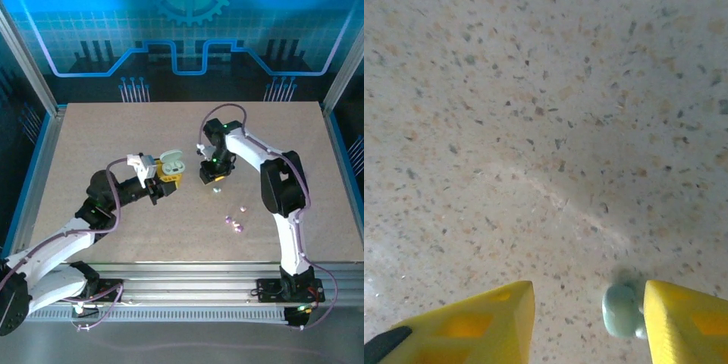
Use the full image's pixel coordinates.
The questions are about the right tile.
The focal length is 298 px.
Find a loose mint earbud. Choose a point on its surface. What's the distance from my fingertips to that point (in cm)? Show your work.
Where the fingertips would meet: pixel (588, 295), depth ≈ 9.3 cm
Loose mint earbud: pixel (622, 309), depth ≈ 11.8 cm
Forward = object depth - fingertip depth = 11.8 - 9.3 = 2.5 cm
Right of the fingertips ≈ 1.4 cm
Down from the fingertips ≈ 1.5 cm
Total distance = √(forward² + right² + down²) = √(2.5² + 1.4² + 1.5²) = 3.2 cm
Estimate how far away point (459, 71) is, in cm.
10.3
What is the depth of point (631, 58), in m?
0.09
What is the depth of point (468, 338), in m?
0.06
